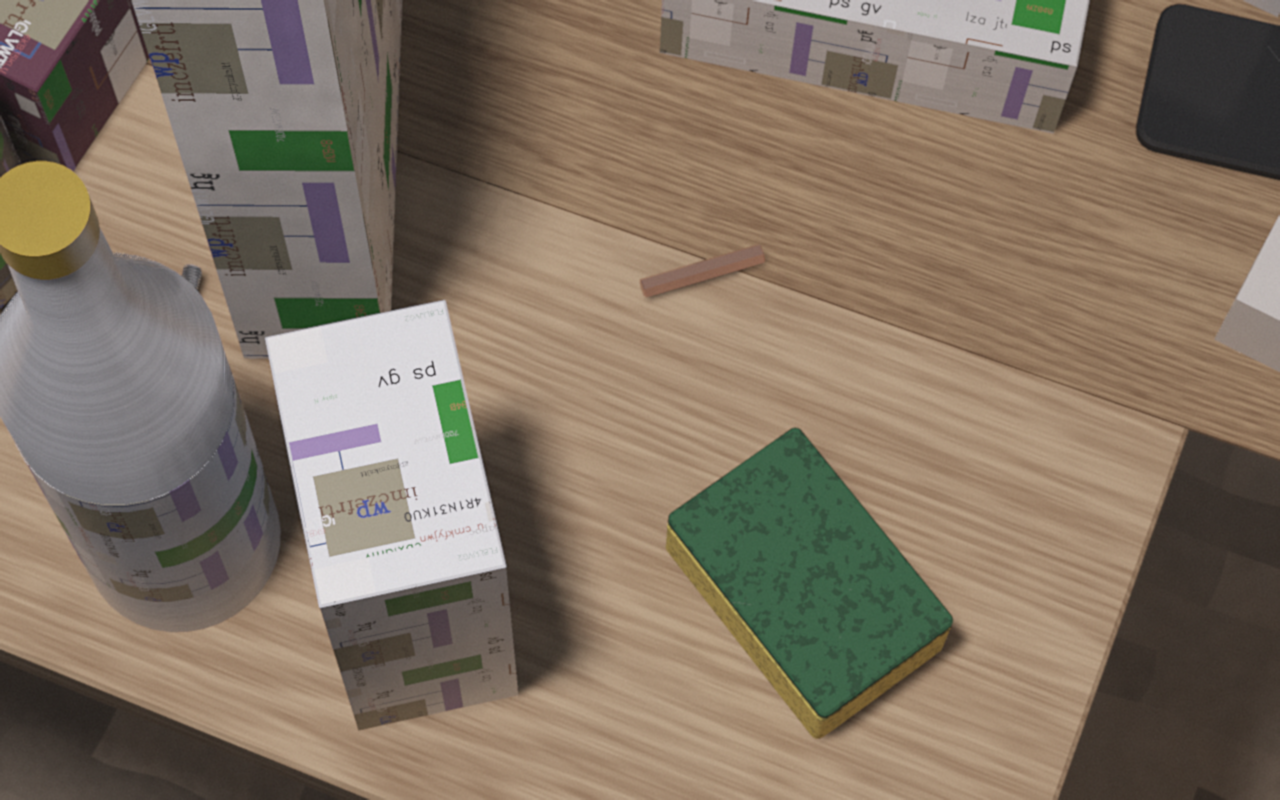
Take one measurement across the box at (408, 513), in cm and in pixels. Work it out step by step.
Actual size: about 6.2 cm
Endpoints: (305, 535), (489, 497)
Apparent size = sqrt((489 - 305)^2 + (535 - 497)^2) = 188 px
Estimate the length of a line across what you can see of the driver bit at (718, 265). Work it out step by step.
Actual size: about 5.2 cm
Endpoints: (641, 288), (763, 252)
Apparent size = sqrt((763 - 641)^2 + (288 - 252)^2) = 127 px
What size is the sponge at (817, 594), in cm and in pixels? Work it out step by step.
Actual size: about 10.1 cm
Endpoints: (725, 475), (890, 687)
Apparent size = sqrt((890 - 725)^2 + (687 - 475)^2) = 269 px
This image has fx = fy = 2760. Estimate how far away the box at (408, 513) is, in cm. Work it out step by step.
Depth = focal length * actual size / apparent size = 2760 * 6.2 / 188 = 91.0 cm
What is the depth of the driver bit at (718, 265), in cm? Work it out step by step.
Depth = focal length * actual size / apparent size = 2760 * 5.2 / 127 = 113.0 cm
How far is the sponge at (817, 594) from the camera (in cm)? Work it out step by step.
Depth = focal length * actual size / apparent size = 2760 * 10.1 / 269 = 103.6 cm
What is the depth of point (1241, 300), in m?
1.070
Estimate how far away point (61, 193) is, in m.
0.795
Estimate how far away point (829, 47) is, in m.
1.115
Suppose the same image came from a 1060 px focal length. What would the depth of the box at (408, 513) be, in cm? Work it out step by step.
Depth = focal length * actual size / apparent size = 1060 * 6.2 / 188 = 35.0 cm
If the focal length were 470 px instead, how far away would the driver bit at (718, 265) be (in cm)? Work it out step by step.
Depth = focal length * actual size / apparent size = 470 * 5.2 / 127 = 19.2 cm
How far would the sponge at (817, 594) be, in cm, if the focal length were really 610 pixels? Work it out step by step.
Depth = focal length * actual size / apparent size = 610 * 10.1 / 269 = 22.9 cm
